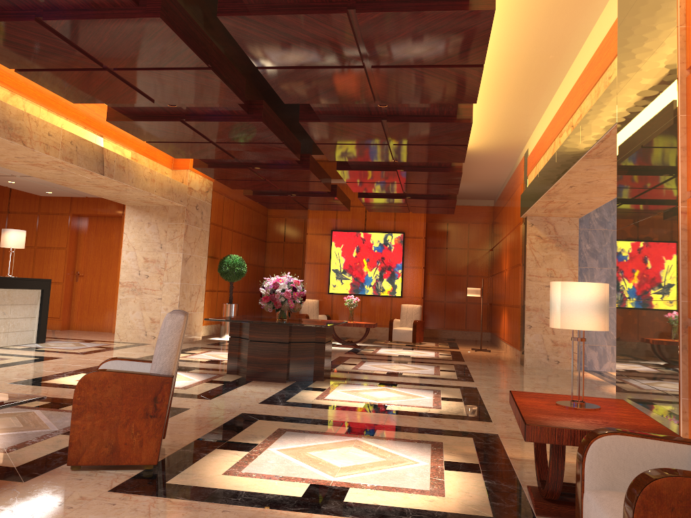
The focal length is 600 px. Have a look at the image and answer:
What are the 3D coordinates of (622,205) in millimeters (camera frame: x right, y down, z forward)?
(2300, -442, 4963)

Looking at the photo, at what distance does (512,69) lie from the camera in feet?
25.5

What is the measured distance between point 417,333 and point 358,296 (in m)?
2.09

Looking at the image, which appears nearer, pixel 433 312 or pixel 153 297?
pixel 153 297

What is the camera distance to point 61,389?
6.29m

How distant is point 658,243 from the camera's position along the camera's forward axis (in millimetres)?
4121

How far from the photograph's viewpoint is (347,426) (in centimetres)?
524

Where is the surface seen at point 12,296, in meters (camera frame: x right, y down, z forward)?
(-5.56, 0.62, 10.03)

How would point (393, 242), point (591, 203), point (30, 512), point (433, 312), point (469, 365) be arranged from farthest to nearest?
point (433, 312)
point (393, 242)
point (469, 365)
point (591, 203)
point (30, 512)

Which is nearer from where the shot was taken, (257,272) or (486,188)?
(486,188)

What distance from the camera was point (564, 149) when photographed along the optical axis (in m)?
7.37

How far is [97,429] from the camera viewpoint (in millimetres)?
3636

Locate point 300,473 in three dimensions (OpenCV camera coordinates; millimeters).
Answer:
(-282, 1343, 3811)

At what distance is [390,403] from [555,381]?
3731 mm

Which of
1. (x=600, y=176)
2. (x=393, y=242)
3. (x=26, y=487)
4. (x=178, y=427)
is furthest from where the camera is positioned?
(x=393, y=242)

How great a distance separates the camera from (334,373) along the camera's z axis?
28.4ft

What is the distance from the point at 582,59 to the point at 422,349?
8.00m

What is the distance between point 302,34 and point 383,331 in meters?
11.8

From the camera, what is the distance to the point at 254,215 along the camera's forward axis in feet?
57.6

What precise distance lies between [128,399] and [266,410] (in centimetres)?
221

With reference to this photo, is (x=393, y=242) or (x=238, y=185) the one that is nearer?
(x=238, y=185)

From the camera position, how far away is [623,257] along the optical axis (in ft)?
16.1

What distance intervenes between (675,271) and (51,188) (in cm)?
1133
